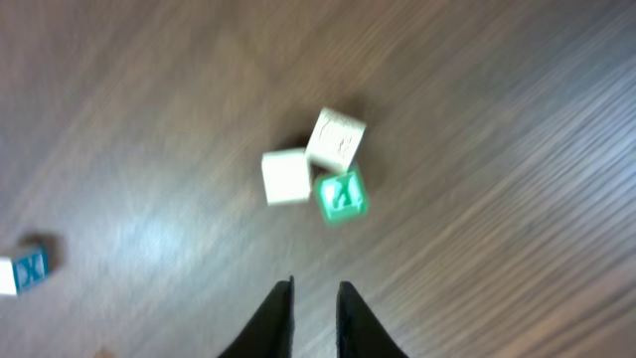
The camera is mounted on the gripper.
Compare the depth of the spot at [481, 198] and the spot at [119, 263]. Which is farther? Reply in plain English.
The spot at [119, 263], by depth.
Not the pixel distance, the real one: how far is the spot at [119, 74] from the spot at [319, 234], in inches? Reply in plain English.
Roughly 7.8 inches in a straight line.
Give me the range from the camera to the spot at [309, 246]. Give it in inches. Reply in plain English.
10.1 inches, roughly.
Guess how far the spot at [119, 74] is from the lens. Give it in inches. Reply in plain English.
9.6 inches.
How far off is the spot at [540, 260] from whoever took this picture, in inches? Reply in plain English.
Somewhere near 9.5 inches.
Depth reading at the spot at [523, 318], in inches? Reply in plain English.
Looks like 9.9 inches.
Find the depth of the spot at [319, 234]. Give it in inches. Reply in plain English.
That's 10.0 inches.
